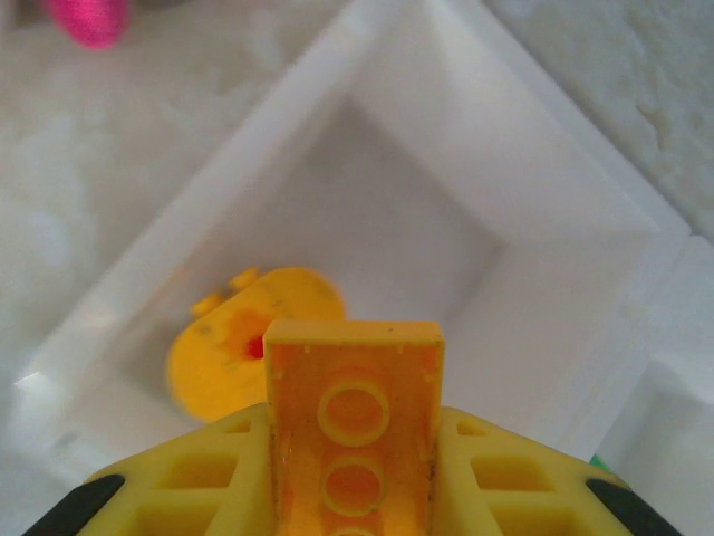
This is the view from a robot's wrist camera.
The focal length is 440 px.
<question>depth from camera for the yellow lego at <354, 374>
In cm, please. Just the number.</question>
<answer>7.2</answer>
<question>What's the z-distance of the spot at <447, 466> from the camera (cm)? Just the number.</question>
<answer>6.7</answer>
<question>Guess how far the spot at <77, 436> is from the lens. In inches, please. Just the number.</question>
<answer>4.9</answer>
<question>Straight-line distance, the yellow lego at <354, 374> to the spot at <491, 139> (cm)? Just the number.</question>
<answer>10.8</answer>
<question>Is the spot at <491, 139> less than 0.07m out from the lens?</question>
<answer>No</answer>
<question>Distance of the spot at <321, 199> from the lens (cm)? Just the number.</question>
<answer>18.4</answer>
